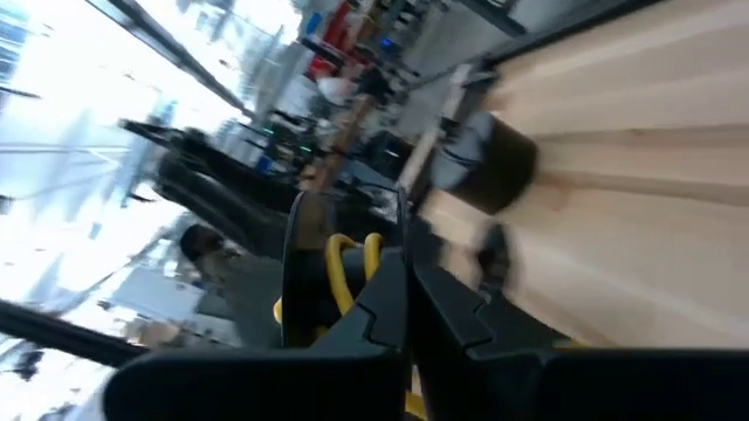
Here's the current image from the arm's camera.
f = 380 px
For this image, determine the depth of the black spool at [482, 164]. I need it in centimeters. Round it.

41 cm

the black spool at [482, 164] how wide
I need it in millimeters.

100 mm

